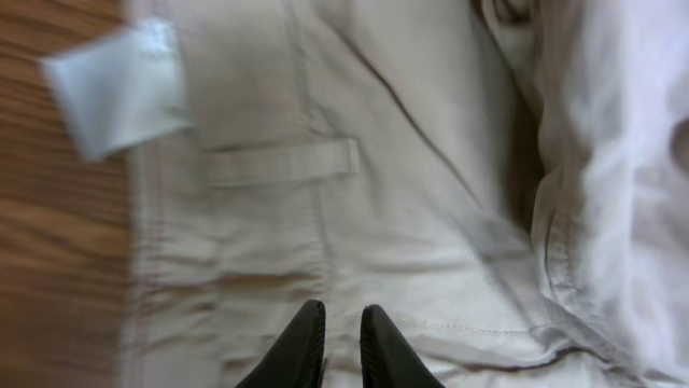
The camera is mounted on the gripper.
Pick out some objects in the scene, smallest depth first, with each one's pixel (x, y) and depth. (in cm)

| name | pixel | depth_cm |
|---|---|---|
| white tag | [124, 88] | 12.5 |
| beige cloth garment | [508, 185] | 14.3 |

